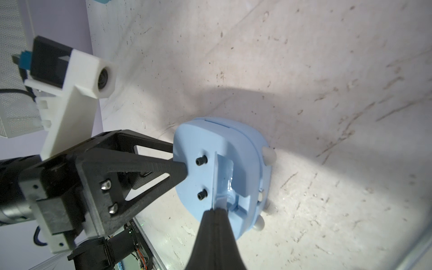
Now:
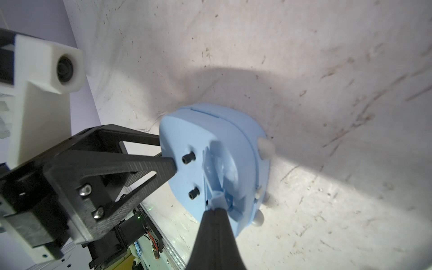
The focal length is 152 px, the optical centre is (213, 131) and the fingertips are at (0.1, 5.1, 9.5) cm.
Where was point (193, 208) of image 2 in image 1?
[199, 211]
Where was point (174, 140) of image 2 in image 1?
[187, 145]
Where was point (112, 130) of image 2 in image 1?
[129, 135]
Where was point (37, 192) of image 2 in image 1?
[65, 182]
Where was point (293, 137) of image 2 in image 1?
[291, 148]
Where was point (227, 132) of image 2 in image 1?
[237, 139]
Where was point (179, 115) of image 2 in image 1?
[195, 123]
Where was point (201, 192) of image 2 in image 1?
[209, 194]
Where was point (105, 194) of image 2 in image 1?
[120, 192]
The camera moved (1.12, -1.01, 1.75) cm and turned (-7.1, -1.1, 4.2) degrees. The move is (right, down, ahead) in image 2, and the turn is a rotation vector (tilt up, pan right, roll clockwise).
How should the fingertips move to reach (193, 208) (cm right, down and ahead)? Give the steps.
In image 1: (199, 211)
Lens distortion: small
With the camera's turn undone = (199, 211) rotated by (7.1, 1.1, -4.2) degrees = (208, 189)
Shift in y = 189 - 208 = -19 px
Pixels from centre = 189 - 131 = 58 px
Depth = (focal length * move down - pixels from centre * move ahead) / shift = (152 * (-1.01) - 58 * 1.75) / (-19) = (-153.52 - 101.5) / (-19) = -255.02 / (-19) = 13.4 cm
Right of the camera ≈ -1.8 cm
Down from the camera ≈ 6.4 cm
Offset = (right, down, depth) - fingertips = (-1.8, 6.4, 13.4) - (0.1, 5.1, 9.5) = (-1.9, 1.3, 3.9) cm
Is that point where the fingertips would close? no
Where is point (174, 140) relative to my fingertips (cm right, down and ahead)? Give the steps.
In image 1: (187, 145)
Lens distortion: small
With the camera's turn undone = (187, 145) rotated by (7.1, 1.1, -4.2) degrees = (191, 128)
Shift in x = 191 - 174 = 17 px
Pixels from centre = 191 - 213 = -22 px
Depth = (focal length * move right - pixels from centre * move ahead) / shift = (152 * 1.12 - (-22) * 1.75) / 17 = (170.24 - (-38.5)) / 17 = 208.74 / 17 = 12.3 cm
Right of the camera = (x - centre x) * depth / focal length = (174 - 213) * 12.3 / 152 = -3.2 cm
Down from the camera = (y - centre y) * depth / focal length = (140 - 131) * 12.3 / 152 = 0.7 cm
Offset = (right, down, depth) - fingertips = (-3.2, 0.7, 12.3) - (0.1, 5.1, 9.5) = (-3.3, -4.4, 2.8) cm
Is that point where the fingertips would close? no
